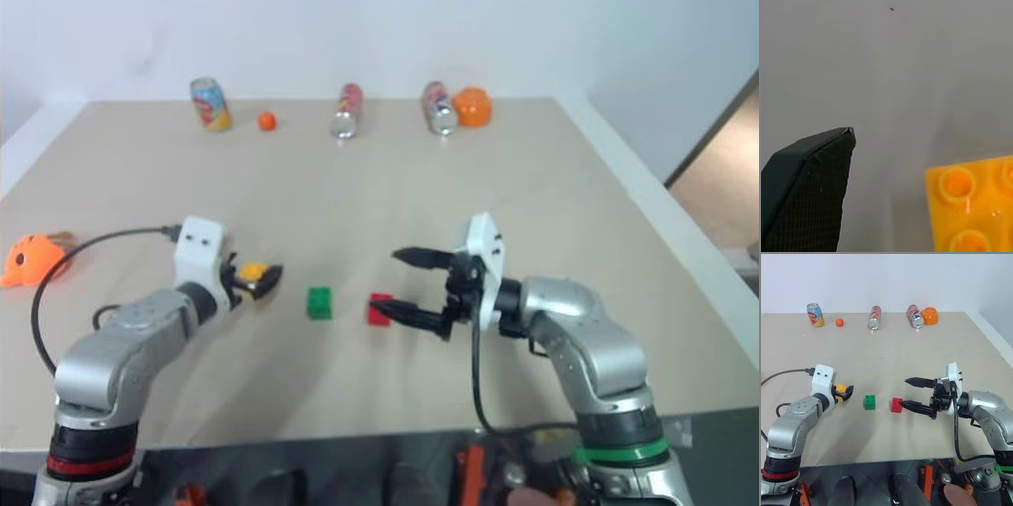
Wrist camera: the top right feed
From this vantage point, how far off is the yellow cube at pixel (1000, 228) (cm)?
Roughly 10.6 cm from the viewpoint.
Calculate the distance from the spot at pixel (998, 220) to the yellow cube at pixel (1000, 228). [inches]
0.1 in or so.
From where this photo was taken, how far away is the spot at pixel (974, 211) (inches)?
That's 4.3 in.
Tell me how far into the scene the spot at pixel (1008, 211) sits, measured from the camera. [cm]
The depth is 10.9 cm.
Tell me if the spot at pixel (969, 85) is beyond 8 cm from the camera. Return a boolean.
True
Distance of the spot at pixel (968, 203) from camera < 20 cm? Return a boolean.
True
